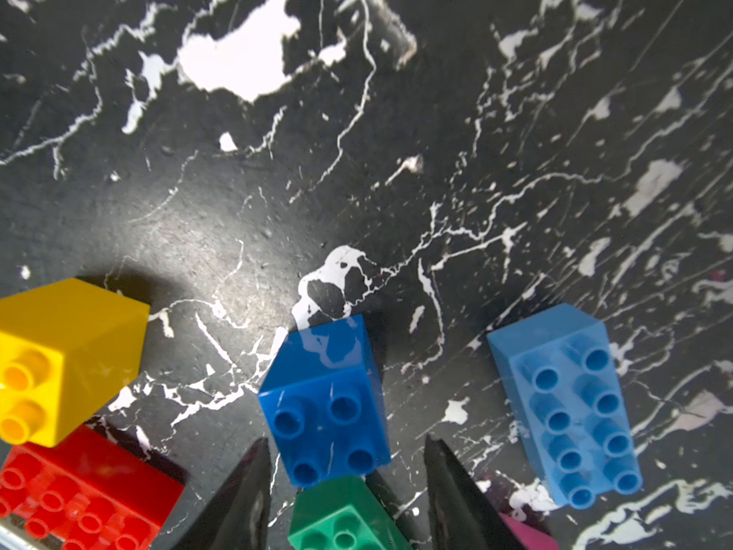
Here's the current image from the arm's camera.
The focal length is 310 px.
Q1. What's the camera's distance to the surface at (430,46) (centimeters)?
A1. 10.0cm

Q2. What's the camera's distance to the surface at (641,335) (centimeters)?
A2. 12.5cm

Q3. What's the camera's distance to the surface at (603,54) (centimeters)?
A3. 10.2cm

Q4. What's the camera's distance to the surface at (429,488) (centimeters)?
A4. 8.7cm

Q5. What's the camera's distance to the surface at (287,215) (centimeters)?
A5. 11.0cm

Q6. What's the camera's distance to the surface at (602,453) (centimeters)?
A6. 11.4cm

